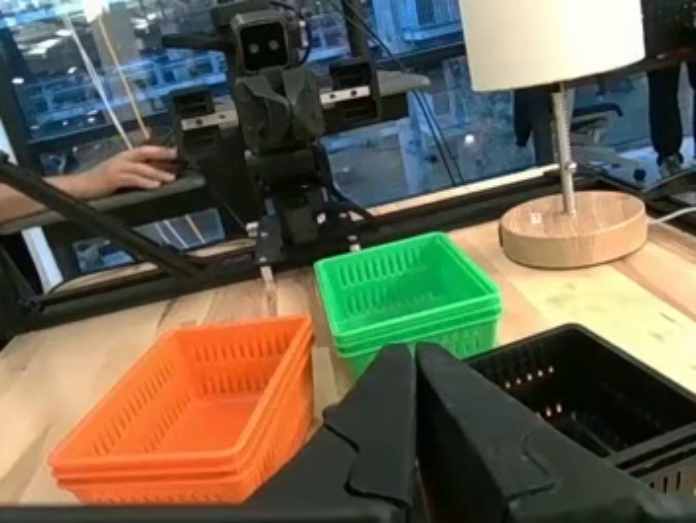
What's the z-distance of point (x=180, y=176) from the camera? 111.1 centimetres
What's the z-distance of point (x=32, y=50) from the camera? 326.8 centimetres
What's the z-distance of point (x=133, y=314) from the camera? 71.4 centimetres
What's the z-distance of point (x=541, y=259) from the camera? 59.9 centimetres
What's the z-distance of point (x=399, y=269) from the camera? 54.1 centimetres
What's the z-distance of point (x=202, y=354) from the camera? 45.8 centimetres
